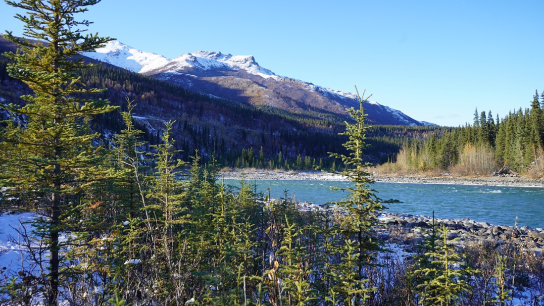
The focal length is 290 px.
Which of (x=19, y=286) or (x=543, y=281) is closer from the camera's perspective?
(x=19, y=286)

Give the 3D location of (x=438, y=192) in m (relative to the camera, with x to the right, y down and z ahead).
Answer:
(20.83, 4.97, 36.32)

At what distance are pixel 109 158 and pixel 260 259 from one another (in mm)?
6686

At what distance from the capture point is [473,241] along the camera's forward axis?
474 inches

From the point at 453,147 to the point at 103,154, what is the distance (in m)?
71.8

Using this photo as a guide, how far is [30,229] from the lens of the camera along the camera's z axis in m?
9.40

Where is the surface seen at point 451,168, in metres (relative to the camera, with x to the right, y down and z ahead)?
(36.58, 3.25, 58.90)

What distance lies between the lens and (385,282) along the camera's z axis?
21.1 ft

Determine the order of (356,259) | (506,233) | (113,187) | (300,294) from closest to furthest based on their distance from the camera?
(300,294) → (356,259) → (113,187) → (506,233)

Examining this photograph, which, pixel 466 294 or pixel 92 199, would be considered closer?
pixel 466 294

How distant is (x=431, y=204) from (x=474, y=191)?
43.9ft

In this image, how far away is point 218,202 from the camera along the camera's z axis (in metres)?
8.64

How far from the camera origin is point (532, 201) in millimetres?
26927

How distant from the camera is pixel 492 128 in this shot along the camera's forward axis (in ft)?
208

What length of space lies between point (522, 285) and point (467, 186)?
4320cm

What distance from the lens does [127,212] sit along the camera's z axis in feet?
23.9

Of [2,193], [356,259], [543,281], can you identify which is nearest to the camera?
[356,259]

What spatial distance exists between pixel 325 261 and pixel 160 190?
13.8 ft

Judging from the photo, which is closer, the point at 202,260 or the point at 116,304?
the point at 116,304

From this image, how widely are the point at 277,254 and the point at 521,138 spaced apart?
60391mm

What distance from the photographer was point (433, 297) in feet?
13.8

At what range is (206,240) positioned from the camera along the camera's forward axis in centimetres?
589

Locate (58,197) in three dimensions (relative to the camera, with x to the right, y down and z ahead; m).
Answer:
(-3.94, 0.83, 5.42)
